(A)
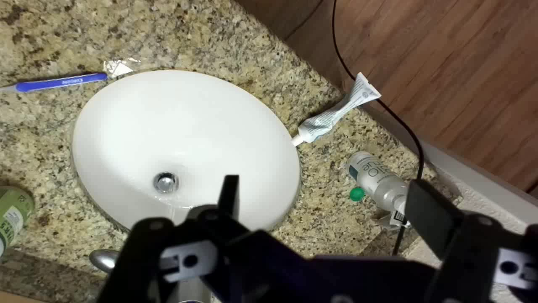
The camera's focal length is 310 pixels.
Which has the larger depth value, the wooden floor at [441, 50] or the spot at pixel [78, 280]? In terms of distance to the camera, between the wooden floor at [441, 50] and the spot at pixel [78, 280] the larger belongs to the wooden floor at [441, 50].
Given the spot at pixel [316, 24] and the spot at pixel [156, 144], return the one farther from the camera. Out of the spot at pixel [316, 24] and the spot at pixel [156, 144], the one further from the camera is the spot at pixel [316, 24].
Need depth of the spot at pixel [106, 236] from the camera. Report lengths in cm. The spot at pixel [106, 236] has a depth from the camera of 56.2 centimetres.
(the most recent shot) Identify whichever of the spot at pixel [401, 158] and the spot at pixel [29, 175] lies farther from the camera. Looking at the spot at pixel [401, 158] and the spot at pixel [29, 175], the one further back is the spot at pixel [401, 158].
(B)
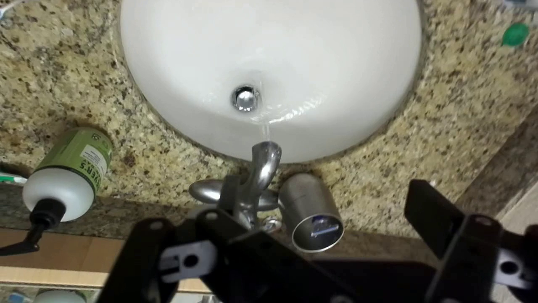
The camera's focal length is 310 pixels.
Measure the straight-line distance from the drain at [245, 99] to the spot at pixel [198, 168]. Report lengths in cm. Straight-line distance, the drain at [245, 99] to the spot at pixel [198, 168]: 13.3 centimetres.
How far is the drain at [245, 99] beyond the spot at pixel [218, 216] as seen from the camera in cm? From the camera, the drain at [245, 99] is more distant than the spot at pixel [218, 216] by 33.7 centimetres.
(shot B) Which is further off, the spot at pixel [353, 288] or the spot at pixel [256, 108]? Of the spot at pixel [353, 288] and the spot at pixel [256, 108], the one with the larger depth is the spot at pixel [256, 108].
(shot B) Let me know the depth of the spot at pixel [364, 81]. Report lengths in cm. The camera is separated from the spot at pixel [364, 81] by 45.2 centimetres.
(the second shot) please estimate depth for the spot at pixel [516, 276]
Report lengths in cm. Seen from the camera, the spot at pixel [516, 276] lies at a depth of 11.4 centimetres.
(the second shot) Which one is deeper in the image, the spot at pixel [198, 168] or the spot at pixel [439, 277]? Of the spot at pixel [439, 277] and the spot at pixel [198, 168], the one farther from the camera is the spot at pixel [198, 168].
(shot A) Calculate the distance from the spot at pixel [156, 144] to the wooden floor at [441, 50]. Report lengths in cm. Between the spot at pixel [156, 144] and the wooden floor at [441, 50], the distance is 142.8 centimetres.
